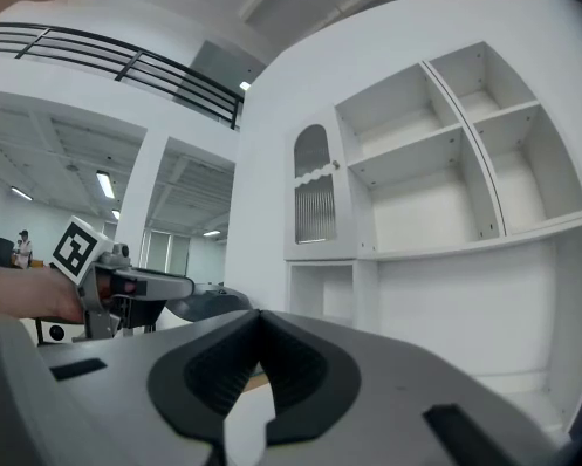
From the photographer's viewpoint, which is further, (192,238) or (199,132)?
(192,238)

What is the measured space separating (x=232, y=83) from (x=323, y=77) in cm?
378.7

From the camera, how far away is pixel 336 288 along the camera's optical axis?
32.63 inches

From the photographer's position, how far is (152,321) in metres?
0.206

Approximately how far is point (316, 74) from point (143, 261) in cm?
667.0

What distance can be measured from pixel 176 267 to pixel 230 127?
539.3 cm

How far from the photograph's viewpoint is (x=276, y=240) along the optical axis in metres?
1.130

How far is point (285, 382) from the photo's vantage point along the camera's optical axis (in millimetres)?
83

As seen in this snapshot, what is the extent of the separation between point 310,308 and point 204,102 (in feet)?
8.636

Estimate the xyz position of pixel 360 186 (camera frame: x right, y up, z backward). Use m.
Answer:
(0.272, 0.176, -0.664)

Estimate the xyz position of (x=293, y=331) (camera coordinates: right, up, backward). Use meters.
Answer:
(0.002, -0.050, -0.084)

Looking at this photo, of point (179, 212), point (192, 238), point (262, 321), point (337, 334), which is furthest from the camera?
point (192, 238)

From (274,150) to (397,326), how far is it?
133.4 centimetres

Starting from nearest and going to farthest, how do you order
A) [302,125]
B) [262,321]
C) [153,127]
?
[262,321] < [302,125] < [153,127]

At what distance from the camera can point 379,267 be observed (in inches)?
27.90

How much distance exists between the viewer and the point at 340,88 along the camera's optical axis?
0.915m

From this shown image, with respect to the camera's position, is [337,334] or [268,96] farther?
[268,96]

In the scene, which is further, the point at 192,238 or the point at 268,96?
the point at 192,238

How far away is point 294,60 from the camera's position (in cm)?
133.0

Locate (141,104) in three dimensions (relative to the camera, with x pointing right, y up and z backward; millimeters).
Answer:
(-1354, 1195, -1019)

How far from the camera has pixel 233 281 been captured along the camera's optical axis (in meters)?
1.424

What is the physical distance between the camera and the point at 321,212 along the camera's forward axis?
25.23 inches

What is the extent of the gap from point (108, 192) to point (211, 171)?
2.008m
